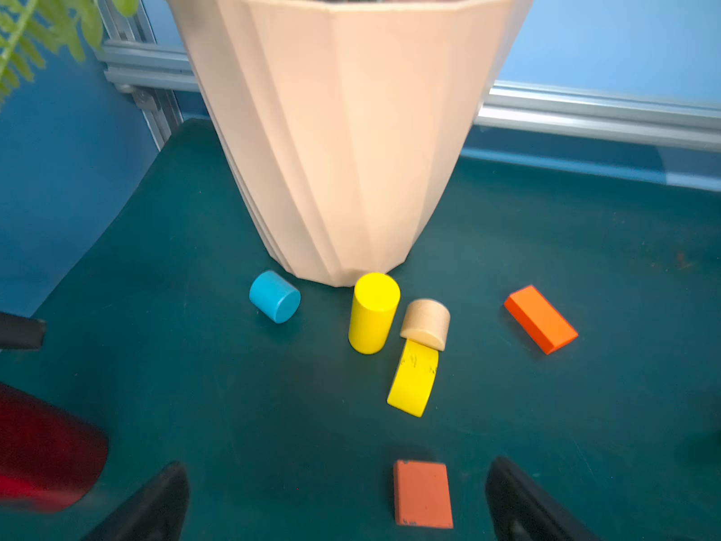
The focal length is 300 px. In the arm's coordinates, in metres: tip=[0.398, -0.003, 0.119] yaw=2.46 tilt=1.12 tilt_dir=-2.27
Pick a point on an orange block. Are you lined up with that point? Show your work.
Orange block: at (547, 327)
Where the gripper would land if lowered straight down: (331, 499)
Offset right in the image ≈ 0.163 m
Offset up in the image ≈ 0.102 m
Image right, in the arm's axes = (cos(yaw), sin(yaw)) = (cos(2.46), sin(2.46)) = (-0.777, 0.630)
Image up, in the arm's axes = (-sin(yaw), cos(yaw)) = (-0.630, -0.777)
Move = offset right × image right + offset up × image up = 0.163 × (-0.777, 0.630) + 0.102 × (-0.630, -0.777) = (-0.191, 0.023) m
New position = tip + move = (0.398, -0.003) + (-0.191, 0.023) = (0.207, 0.020) m
Length of the move = √((-0.191)² + 0.023²) = 0.192 m
Lined up (within 0.02 m)? 0.192 ≥ 0.02, so no
